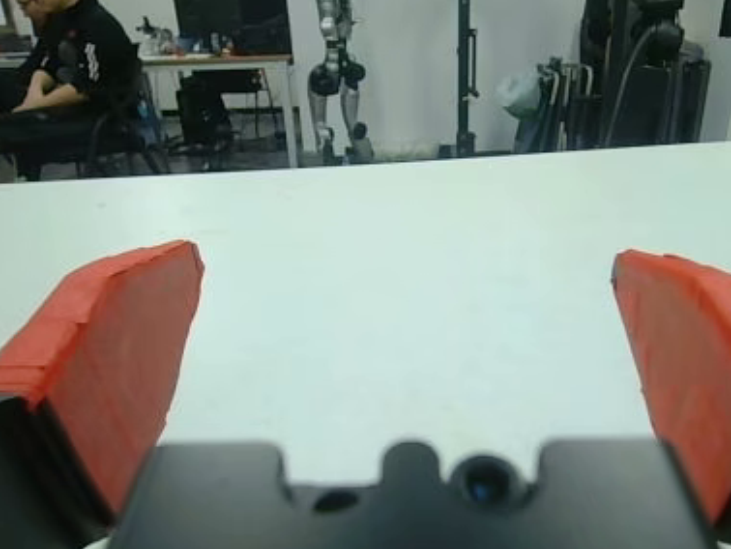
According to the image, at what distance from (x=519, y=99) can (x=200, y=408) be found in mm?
3180

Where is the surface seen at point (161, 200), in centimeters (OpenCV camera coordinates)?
(-19.5, -7.1, 58.2)

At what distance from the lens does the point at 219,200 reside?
0.573m

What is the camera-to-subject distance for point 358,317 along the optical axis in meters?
0.319

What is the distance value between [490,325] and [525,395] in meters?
0.067

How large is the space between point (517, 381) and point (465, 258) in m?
0.156

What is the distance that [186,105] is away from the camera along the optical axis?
376.8cm

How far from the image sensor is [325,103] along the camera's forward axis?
133.99 inches

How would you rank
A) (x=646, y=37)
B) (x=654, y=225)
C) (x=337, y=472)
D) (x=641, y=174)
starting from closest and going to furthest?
(x=337, y=472)
(x=654, y=225)
(x=641, y=174)
(x=646, y=37)

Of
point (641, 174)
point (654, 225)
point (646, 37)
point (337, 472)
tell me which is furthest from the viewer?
point (646, 37)

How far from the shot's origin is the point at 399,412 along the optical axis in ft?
0.768

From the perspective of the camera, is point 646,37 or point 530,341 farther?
point 646,37

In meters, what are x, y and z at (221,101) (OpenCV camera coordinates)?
(-0.893, -1.076, 3.801)

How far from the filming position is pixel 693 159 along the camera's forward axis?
2.182 ft

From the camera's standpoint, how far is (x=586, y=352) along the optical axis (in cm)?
26.8

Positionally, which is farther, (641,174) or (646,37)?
(646,37)

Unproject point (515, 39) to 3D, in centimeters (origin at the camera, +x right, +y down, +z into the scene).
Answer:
(84.4, -131.5, 330.6)

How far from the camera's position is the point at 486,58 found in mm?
3360

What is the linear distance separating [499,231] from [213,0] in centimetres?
367.1

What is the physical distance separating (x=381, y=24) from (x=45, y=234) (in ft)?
10.523

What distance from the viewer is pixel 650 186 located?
556 mm

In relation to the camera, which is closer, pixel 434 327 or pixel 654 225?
pixel 434 327

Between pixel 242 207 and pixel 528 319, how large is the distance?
12.68 inches
